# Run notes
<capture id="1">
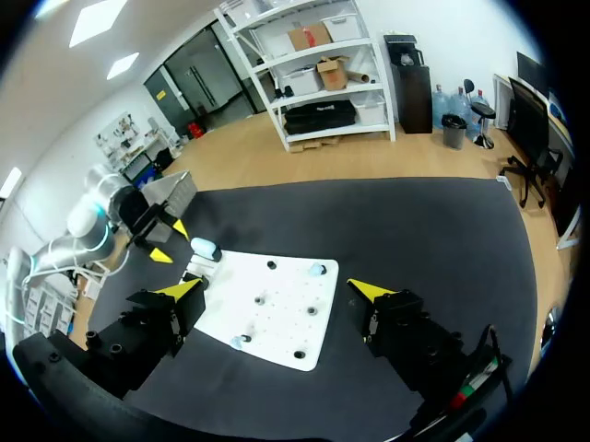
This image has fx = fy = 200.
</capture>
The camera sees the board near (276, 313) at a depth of 0.25 m.
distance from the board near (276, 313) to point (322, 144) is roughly 1.93 m
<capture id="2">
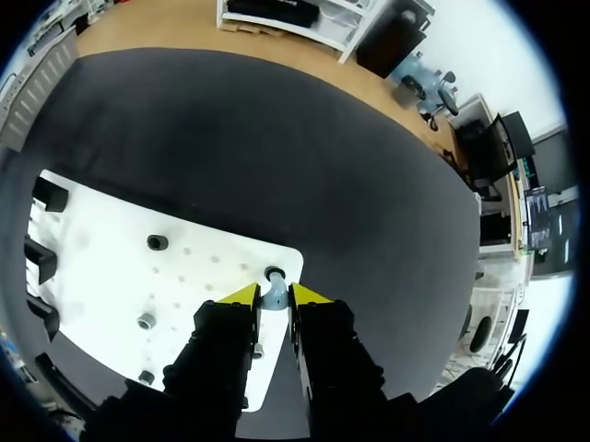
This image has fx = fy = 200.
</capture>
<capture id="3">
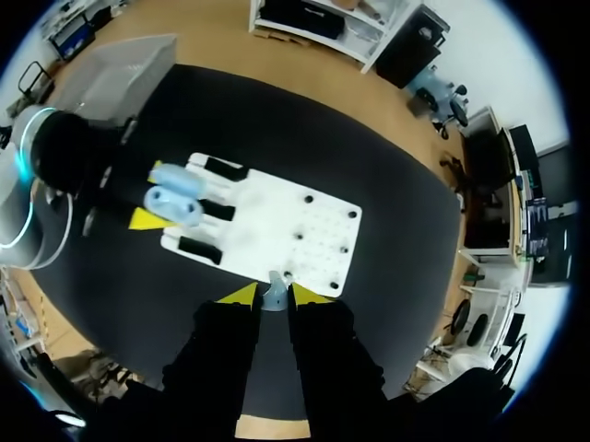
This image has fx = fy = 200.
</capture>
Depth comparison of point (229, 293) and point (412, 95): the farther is point (412, 95).
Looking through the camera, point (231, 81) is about 0.31 m away.
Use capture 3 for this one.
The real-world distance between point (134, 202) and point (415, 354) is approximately 0.72 m.
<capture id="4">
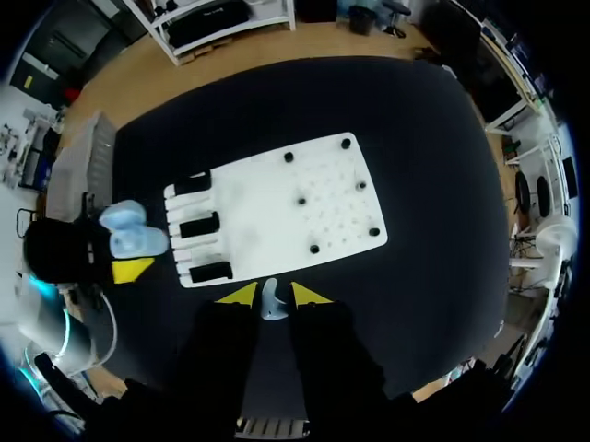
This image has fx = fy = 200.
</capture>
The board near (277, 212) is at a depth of 0.25 m.
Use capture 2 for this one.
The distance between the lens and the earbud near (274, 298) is 0.09 m.
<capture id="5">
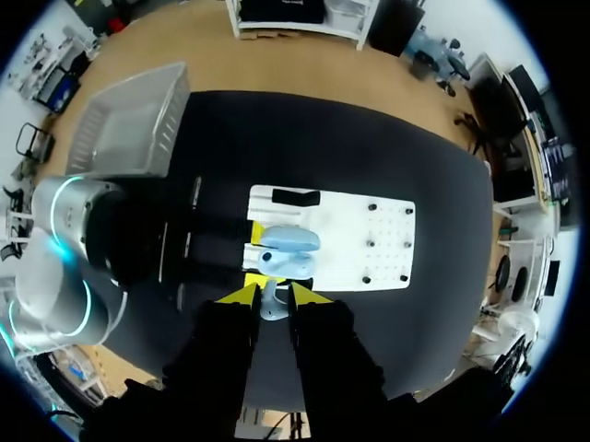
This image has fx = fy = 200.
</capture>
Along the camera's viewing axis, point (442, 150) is 0.32 m out.
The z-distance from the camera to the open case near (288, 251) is 0.16 m.
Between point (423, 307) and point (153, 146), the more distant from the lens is point (423, 307).
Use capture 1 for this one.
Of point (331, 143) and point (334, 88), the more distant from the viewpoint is point (331, 143).
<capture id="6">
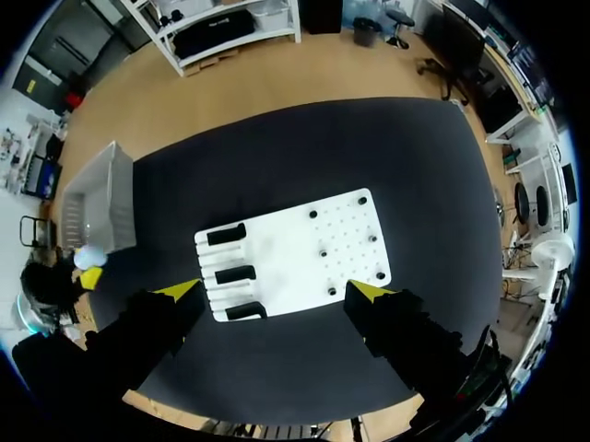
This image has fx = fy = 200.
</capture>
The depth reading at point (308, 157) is 0.31 m.
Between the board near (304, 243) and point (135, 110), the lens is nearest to the board near (304, 243).
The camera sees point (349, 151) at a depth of 0.31 m.
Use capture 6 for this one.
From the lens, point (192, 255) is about 0.31 m away.
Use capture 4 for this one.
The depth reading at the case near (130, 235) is 0.11 m.
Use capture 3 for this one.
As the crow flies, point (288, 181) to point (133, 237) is 0.27 m.
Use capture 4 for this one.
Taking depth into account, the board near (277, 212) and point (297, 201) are 0.03 m apart.
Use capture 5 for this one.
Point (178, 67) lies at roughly 0.25 m from the camera.
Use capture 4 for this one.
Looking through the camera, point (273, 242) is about 0.25 m away.
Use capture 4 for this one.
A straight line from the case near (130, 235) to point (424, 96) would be 0.47 m long.
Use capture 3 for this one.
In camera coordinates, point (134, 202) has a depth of 0.25 m.
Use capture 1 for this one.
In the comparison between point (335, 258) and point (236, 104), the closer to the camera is point (335, 258).
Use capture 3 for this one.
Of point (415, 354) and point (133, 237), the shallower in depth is point (133, 237).
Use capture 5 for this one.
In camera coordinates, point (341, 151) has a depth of 0.31 m.
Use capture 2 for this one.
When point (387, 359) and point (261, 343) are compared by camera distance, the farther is point (387, 359).
